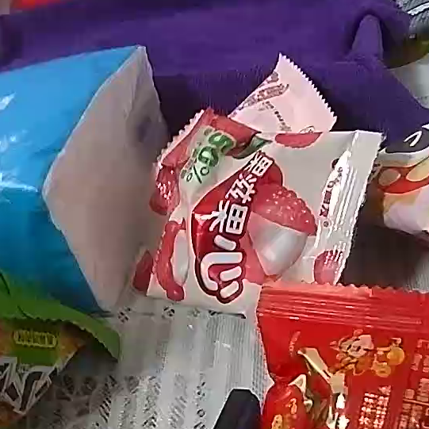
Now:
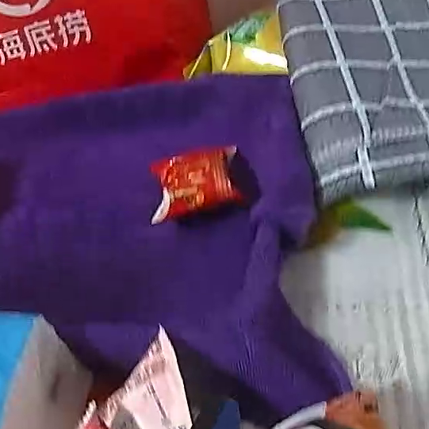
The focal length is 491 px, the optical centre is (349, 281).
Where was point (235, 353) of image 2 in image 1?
[361, 77]
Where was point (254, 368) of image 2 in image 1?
[379, 93]
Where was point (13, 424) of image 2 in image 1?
[100, 120]
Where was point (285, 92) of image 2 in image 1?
out of view
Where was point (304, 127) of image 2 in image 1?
out of view
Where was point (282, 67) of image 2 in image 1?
out of view
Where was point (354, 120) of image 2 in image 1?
out of view
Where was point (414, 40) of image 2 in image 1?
out of view
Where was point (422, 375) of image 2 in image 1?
out of view
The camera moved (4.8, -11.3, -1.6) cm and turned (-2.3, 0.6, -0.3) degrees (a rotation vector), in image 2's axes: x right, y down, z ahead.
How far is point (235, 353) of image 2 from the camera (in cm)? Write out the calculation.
Match in image 1: (361, 77)
Lens distortion: too large to triangulate
Estimated depth ≈ 18.8 cm
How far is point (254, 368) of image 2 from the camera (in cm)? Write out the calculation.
Match in image 1: (379, 93)
Lens distortion: too large to triangulate
Estimated depth ≈ 19.0 cm
